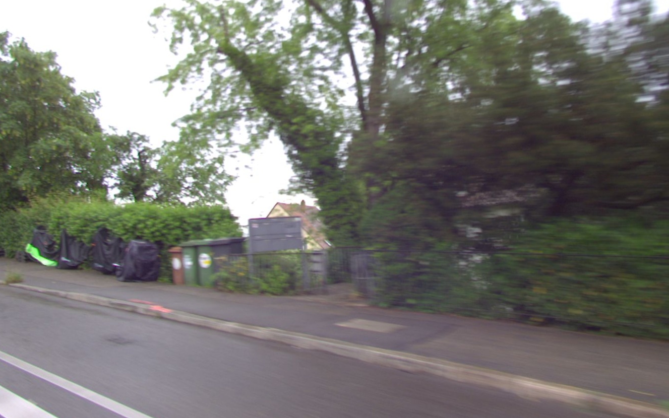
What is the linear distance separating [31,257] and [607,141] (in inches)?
610

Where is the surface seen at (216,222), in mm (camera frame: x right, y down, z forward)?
(-2822, 316, 11846)

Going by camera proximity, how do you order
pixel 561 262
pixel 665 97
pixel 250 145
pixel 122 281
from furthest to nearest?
pixel 250 145 → pixel 122 281 → pixel 561 262 → pixel 665 97

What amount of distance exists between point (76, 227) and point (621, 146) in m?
12.9

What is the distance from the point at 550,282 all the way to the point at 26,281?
1138cm

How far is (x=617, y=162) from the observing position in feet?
18.4

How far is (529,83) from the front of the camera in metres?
5.69

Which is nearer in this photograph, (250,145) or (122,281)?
(122,281)

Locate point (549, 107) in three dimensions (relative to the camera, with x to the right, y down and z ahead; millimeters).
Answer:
(2409, -1118, 5774)

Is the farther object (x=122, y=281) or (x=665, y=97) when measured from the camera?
(x=122, y=281)

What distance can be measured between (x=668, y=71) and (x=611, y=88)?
1.20 metres

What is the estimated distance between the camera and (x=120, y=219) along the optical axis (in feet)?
39.8

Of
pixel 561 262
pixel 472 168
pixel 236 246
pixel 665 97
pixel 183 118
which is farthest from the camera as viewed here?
pixel 183 118

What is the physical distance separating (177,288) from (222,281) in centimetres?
172

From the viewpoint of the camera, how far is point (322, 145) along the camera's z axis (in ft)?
43.1

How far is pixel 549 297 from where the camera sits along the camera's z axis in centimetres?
654

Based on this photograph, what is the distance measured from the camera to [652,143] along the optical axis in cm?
551

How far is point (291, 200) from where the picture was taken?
13238 mm

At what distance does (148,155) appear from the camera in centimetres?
2324

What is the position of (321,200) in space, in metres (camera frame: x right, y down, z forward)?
(-0.37, -0.22, 13.37)

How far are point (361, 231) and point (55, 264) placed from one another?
8678 millimetres

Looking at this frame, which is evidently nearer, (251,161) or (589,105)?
(589,105)

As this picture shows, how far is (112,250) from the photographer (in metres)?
12.4
